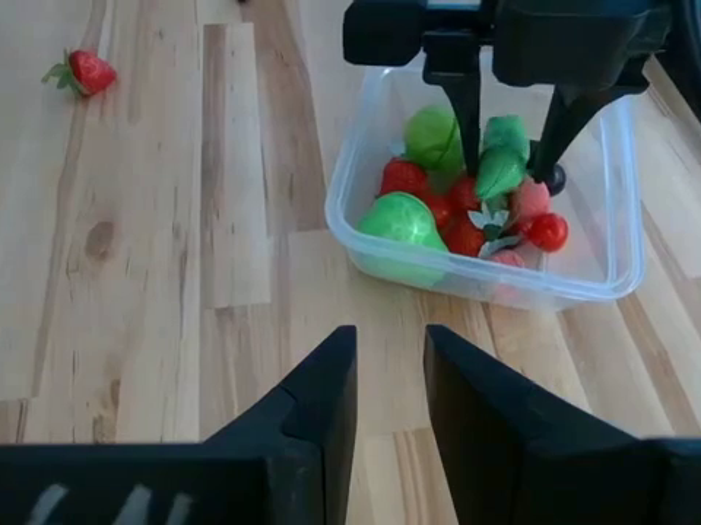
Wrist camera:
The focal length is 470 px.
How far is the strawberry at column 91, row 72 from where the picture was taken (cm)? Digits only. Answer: 35.2
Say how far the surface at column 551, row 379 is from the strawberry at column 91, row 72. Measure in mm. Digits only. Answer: 383
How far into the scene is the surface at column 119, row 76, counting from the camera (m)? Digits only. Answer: 0.370
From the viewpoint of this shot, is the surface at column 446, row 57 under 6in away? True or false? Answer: false
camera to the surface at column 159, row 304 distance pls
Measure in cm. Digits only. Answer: 28.4
